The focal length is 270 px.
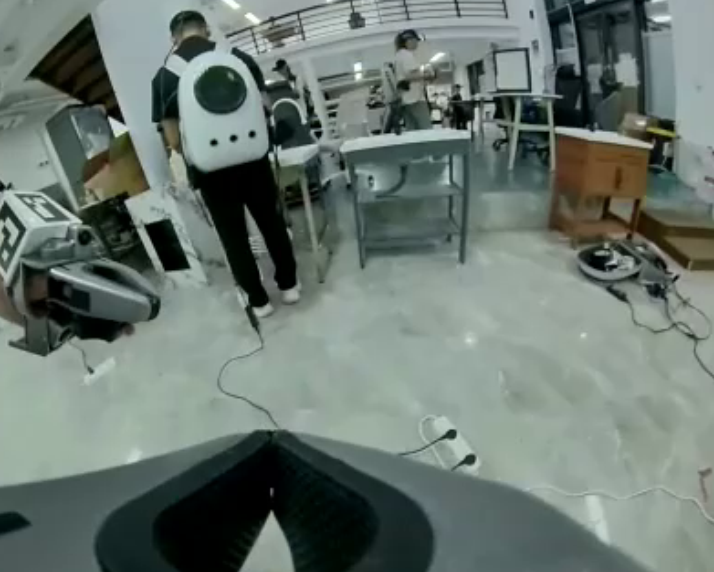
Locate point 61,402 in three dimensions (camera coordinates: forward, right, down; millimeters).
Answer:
(930, -1694, 714)

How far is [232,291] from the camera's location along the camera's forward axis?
1.869 m

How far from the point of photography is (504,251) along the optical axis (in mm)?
1984

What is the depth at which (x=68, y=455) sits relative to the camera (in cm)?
68.3

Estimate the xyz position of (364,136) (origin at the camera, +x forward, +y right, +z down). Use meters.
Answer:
(2.527, 0.126, -1.420)

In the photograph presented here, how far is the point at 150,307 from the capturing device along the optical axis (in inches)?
7.70

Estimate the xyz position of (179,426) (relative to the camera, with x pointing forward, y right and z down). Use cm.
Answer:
(92.6, -72.6, 61.8)

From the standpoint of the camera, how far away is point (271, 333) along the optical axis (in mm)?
1447

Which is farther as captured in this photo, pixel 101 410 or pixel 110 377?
pixel 110 377

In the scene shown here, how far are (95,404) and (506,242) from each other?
2.919m

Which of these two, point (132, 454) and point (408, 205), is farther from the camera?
point (408, 205)

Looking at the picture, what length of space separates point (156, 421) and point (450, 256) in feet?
6.665

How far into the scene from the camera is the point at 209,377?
1174 mm

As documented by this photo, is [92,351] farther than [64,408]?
Yes

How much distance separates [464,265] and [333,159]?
1.762m

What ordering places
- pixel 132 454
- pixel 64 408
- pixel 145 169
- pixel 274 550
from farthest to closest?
pixel 145 169 > pixel 64 408 > pixel 132 454 > pixel 274 550

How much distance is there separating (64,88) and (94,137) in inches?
48.98

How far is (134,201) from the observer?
5.159 feet

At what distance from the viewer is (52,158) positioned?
263.2 centimetres

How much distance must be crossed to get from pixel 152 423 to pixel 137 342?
0.769m

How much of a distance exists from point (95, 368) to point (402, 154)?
7.608ft

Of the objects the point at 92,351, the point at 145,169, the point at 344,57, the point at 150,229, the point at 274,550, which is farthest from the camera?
the point at 344,57

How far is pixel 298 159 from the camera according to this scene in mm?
1433
